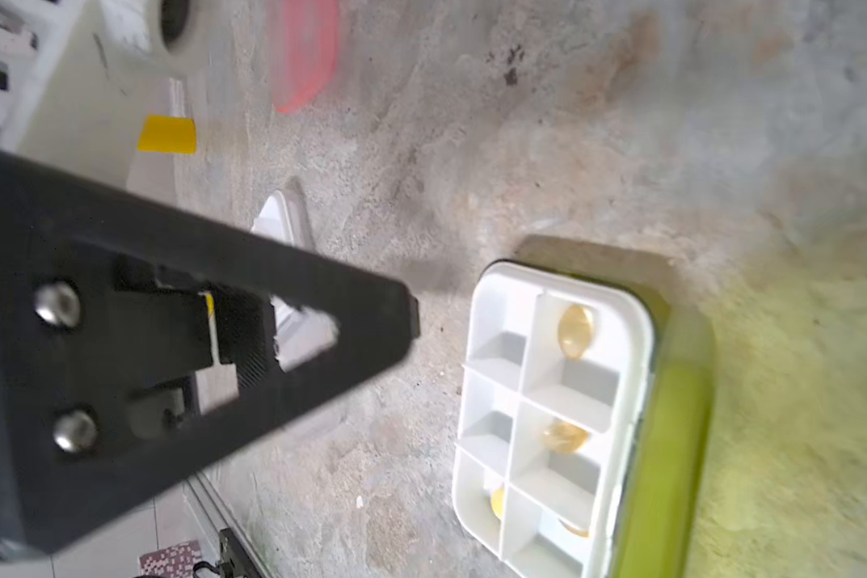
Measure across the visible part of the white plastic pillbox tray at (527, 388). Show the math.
Real span ≈ 9.6 cm
Edges: (510, 567), (573, 278)
Apparent span = √((573 − 510)² + (567 − 278)²) = 296 px
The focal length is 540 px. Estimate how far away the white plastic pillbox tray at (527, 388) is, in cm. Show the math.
Depth = focal length × real span ÷ apparent span = 540 × 9.6 ÷ 296 = 17.5 cm
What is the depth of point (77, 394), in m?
0.11
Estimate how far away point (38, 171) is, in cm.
9.2
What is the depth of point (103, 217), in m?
0.09
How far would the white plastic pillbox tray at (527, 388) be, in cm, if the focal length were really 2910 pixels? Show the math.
Depth = focal length × real span ÷ apparent span = 2910 × 9.6 ÷ 296 = 94.4 cm
